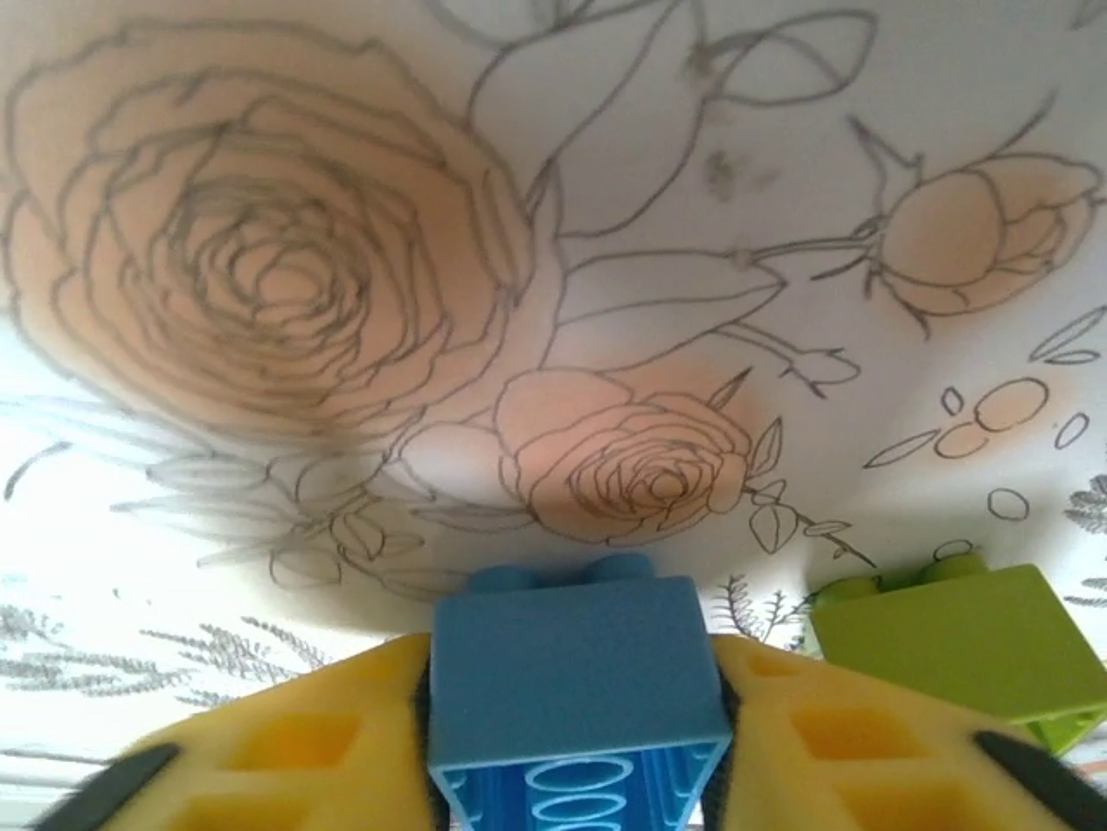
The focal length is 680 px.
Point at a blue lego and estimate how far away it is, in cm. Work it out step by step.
Pixel: (575, 684)
Endpoints: (431, 693), (723, 693)
Size in pixels = 723 - 431 = 292 px
True size ≈ 3.1 cm
Depth = focal length × true size / size in pixels = 680 × 3.1 / 292 = 7.2 cm
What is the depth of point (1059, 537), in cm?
9.8
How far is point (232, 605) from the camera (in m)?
0.085
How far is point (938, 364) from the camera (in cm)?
6.7
